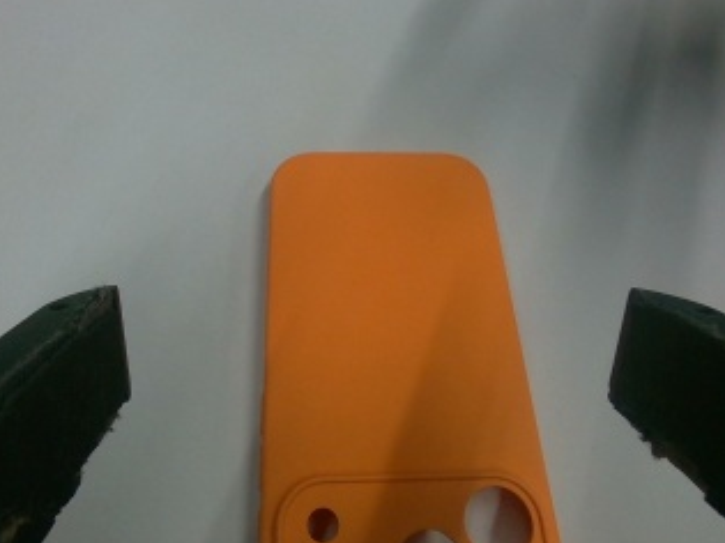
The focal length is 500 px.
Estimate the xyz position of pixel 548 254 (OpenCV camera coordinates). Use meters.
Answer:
(0.065, -0.006, 0.180)

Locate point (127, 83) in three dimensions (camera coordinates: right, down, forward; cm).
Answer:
(-9.6, -7.7, 19.6)

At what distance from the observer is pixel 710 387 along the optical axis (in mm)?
68

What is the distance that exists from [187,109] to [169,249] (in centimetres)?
6.4

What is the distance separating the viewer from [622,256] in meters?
0.182

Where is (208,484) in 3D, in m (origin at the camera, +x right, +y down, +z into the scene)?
(-0.043, 0.059, 0.135)

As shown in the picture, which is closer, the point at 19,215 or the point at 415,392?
the point at 415,392

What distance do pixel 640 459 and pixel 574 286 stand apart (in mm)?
56

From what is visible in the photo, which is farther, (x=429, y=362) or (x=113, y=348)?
(x=429, y=362)

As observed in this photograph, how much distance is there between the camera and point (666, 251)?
18.5 centimetres

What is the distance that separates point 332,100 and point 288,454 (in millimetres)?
138

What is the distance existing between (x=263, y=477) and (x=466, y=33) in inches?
7.91

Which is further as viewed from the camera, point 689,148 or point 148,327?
point 689,148

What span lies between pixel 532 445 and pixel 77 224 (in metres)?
0.160

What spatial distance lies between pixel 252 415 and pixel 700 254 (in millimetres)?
165

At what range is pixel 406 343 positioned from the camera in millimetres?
146

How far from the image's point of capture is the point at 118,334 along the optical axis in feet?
0.270

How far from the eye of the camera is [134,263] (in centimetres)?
16.2

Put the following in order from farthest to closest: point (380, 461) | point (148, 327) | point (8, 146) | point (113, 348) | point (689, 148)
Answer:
1. point (689, 148)
2. point (8, 146)
3. point (148, 327)
4. point (380, 461)
5. point (113, 348)

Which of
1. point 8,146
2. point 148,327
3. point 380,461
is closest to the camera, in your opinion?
point 380,461

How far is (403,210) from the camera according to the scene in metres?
0.167

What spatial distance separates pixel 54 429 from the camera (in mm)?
65

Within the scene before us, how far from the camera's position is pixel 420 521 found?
12.4 centimetres
